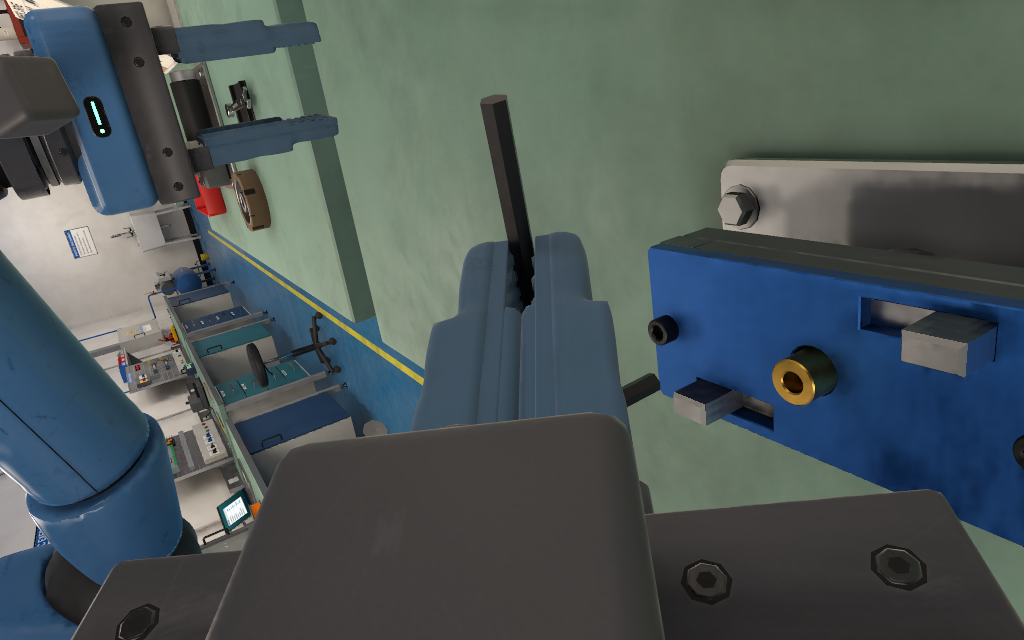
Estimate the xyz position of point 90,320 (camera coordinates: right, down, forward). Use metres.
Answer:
(-6.593, 0.008, 10.377)

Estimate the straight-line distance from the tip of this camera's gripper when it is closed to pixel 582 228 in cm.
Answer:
21.9

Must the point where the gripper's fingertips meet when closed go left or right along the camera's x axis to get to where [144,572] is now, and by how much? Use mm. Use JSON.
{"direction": "left", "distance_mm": 48}

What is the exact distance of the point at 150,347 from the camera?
28.630 ft

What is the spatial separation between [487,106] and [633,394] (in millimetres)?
94

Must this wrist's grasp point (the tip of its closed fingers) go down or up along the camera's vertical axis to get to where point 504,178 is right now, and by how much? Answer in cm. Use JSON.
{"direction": "up", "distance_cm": 2.1}

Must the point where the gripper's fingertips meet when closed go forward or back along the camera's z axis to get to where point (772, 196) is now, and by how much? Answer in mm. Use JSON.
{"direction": "forward", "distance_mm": 91}

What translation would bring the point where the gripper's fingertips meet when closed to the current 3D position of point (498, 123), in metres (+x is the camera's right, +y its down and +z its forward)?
(-0.007, -0.030, -0.029)

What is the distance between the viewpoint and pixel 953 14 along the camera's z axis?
0.618 feet

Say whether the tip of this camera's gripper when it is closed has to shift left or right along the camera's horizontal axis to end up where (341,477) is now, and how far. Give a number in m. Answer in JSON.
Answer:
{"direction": "left", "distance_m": 0.019}

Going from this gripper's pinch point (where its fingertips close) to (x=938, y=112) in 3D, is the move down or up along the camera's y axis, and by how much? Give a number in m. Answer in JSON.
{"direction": "up", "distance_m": 0.055}

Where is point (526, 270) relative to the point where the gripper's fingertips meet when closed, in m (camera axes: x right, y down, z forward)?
(-0.001, -0.003, -0.010)

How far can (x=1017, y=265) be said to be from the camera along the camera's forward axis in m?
0.187

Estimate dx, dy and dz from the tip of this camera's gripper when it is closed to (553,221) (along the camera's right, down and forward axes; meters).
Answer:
(0.020, -0.051, 0.234)

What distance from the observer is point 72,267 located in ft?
33.149

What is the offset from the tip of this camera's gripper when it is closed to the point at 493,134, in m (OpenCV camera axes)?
(-0.008, -0.029, -0.028)

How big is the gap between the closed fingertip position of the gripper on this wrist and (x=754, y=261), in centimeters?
8.2

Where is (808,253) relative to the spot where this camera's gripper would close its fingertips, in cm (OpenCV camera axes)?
(8.6, -1.3, 4.4)
